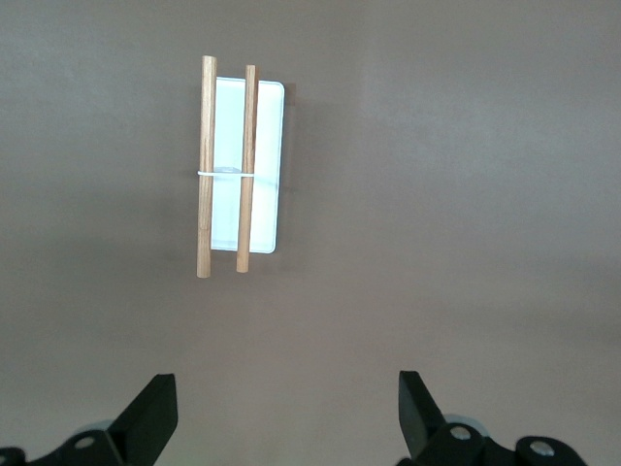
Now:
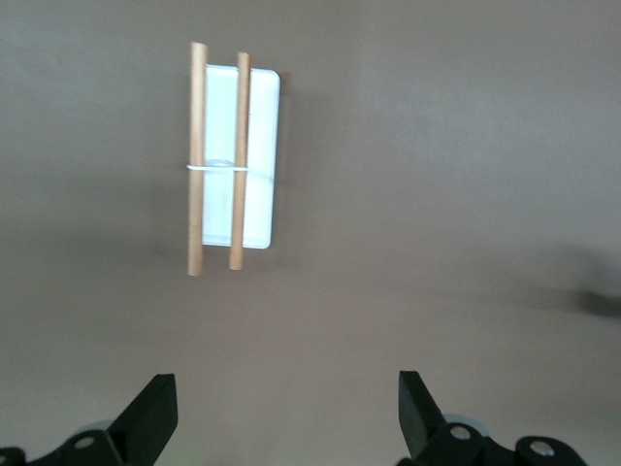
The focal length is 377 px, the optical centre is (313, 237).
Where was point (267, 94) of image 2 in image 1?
[273, 104]
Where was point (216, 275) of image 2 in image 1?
[223, 278]
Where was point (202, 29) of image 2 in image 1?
[211, 42]
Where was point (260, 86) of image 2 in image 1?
[266, 96]
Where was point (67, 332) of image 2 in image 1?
[77, 334]
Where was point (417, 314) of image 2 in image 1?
[419, 317]
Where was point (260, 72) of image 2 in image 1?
[266, 83]
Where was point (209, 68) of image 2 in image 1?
[218, 80]
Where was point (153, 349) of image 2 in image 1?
[161, 351]
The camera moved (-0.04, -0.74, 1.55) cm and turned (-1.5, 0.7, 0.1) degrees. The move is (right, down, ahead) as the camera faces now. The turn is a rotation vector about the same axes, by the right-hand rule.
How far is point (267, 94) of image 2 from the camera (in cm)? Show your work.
Match in image 1: (273, 104)
Lens distortion: small
With the camera's turn undone = (273, 104) rotated by (1.5, -0.7, -0.1) degrees = (268, 93)
Disparity in x = 268 - 267 = 1 px, too small to triangulate
Estimated depth ≈ 49.3 cm
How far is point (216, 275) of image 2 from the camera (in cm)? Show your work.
Match in image 1: (223, 278)
Lens distortion: small
With the camera's turn undone = (223, 278) rotated by (1.5, -0.7, -0.1) degrees = (218, 268)
Disparity in y = 268 - 275 = -7 px, too small to triangulate
Estimated depth ≈ 55.5 cm
